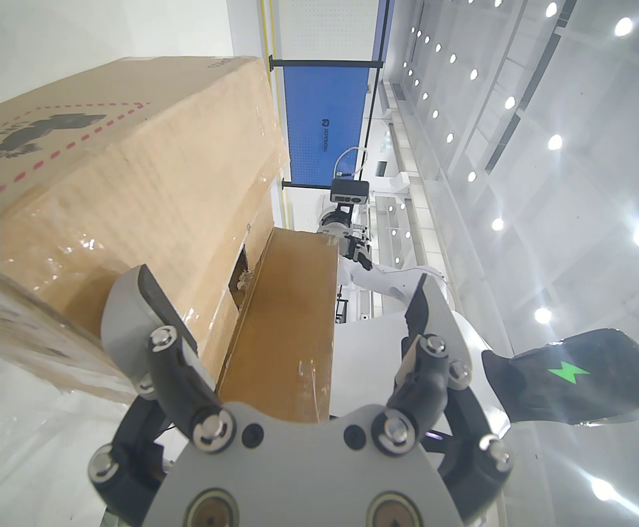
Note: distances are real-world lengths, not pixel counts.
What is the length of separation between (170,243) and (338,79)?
303.6 cm

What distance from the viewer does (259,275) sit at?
0.34 m

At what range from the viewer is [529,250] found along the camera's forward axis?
11.731 feet

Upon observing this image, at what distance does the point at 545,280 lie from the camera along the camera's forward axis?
3313 mm

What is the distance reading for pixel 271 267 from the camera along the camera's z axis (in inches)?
13.96

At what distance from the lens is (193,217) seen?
14.7 centimetres

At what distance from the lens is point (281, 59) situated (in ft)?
7.62

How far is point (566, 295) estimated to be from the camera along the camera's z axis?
3022 mm

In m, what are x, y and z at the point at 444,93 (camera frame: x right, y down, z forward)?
(3.324, -4.162, 5.448)

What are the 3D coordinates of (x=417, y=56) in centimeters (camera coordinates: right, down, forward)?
(285.9, -539.6, 574.9)

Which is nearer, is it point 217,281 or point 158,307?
point 158,307

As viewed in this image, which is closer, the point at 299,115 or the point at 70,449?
the point at 70,449

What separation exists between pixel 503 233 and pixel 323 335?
5.16m

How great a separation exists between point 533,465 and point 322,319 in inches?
196.19

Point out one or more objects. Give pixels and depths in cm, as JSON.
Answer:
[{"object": "blue panel", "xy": [327, 95], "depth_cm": 255.2}, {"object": "cardboard box", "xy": [151, 199], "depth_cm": 11.2}]

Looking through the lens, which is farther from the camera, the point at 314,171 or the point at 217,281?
the point at 314,171

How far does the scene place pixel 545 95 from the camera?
329.4 centimetres

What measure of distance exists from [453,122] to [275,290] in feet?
22.30
